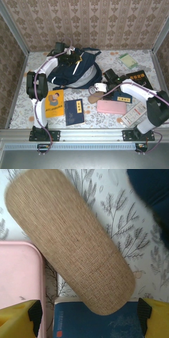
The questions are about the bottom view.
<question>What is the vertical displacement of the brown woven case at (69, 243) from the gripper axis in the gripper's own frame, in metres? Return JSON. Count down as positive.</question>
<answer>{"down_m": -0.029}</answer>
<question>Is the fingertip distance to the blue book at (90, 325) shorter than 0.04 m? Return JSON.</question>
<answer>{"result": false}</answer>
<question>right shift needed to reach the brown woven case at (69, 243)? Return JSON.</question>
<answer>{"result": false}</answer>
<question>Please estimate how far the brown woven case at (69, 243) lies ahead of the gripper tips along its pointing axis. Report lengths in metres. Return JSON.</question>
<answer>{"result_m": 0.043}</answer>
